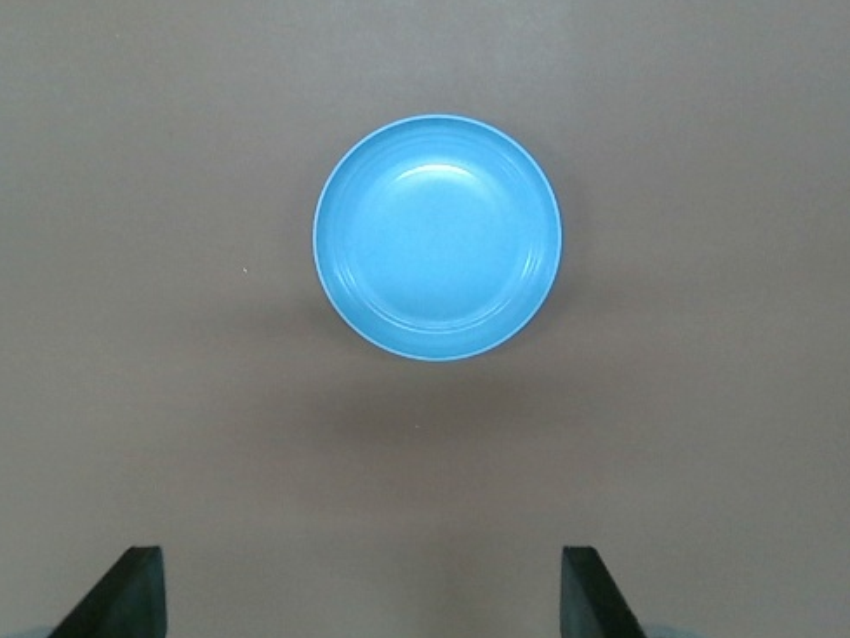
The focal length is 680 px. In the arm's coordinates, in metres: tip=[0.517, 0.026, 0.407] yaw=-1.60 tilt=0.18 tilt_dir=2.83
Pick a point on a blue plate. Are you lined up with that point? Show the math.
Blue plate: at (438, 216)
Going straight down, the gripper lands at: (419, 253)
Offset right in the image ≈ 0.016 m
Offset up in the image ≈ 0.030 m
Image right, in the arm's axes = (cos(yaw), sin(yaw)) = (cos(-1.60), sin(-1.60)) = (-0.029, -1.000)
Image up, in the arm's axes = (-sin(yaw), cos(yaw)) = (1.000, -0.029)
Move = offset right * image right + offset up * image up = 0.016 * (-0.029, -1.000) + 0.030 * (1.000, -0.029) = (0.030, -0.017) m
Goal = tip + move = (0.517, 0.026) + (0.030, -0.017) = (0.547, 0.009) m
Length of the move = sqrt(0.030^2 + (-0.017)^2) = 0.034 m
Lined up (within 0.02 m)? 0.034 >= 0.02, so no
